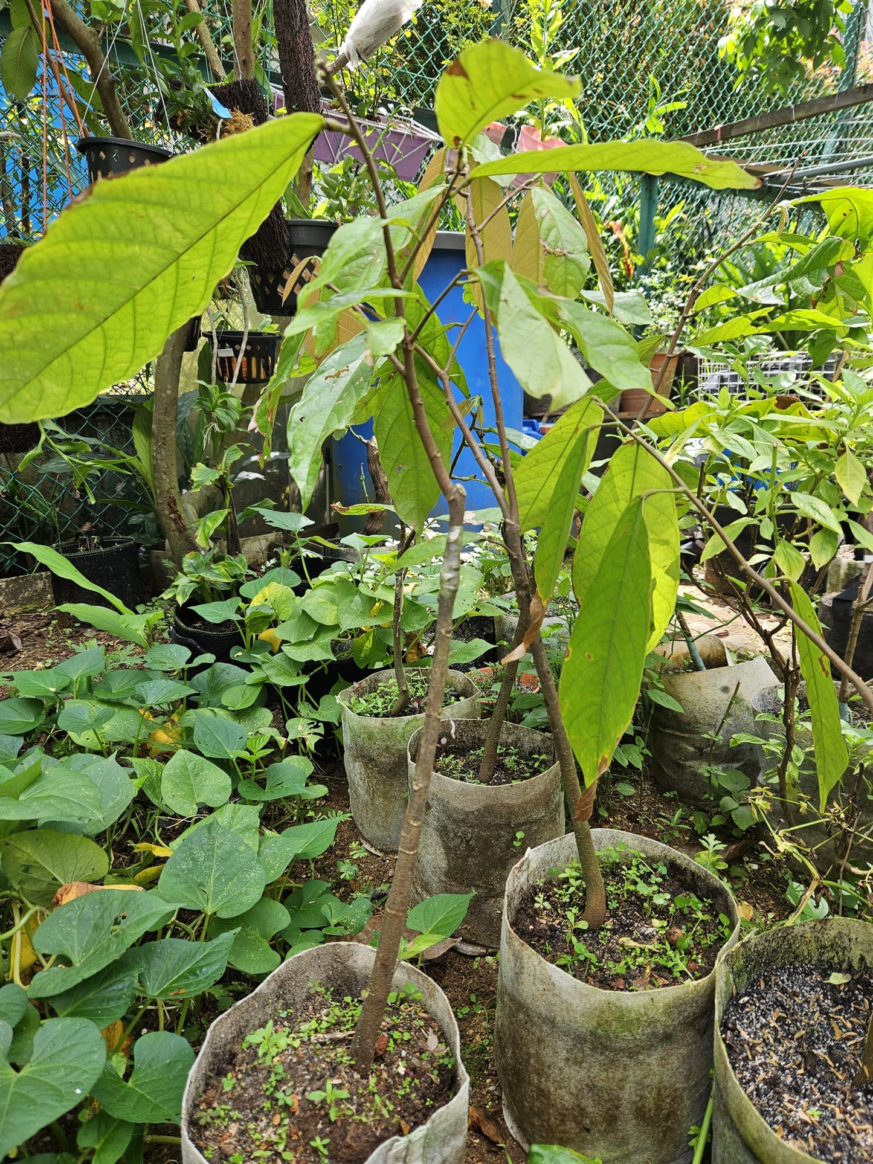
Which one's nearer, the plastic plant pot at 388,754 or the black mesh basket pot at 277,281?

the plastic plant pot

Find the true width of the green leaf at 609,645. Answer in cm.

9.0 centimetres

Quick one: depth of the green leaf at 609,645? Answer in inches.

45.1 inches

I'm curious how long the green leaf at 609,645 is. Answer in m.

0.342 metres

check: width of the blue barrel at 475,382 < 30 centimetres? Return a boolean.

false

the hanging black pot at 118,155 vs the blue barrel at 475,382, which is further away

the blue barrel

